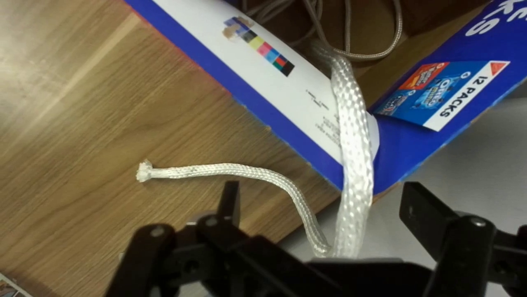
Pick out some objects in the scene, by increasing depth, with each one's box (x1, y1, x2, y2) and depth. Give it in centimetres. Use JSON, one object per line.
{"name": "white braided rope", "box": [137, 0, 402, 258], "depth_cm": 13.7}
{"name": "blue cardboard box", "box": [125, 0, 527, 194], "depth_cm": 15.7}

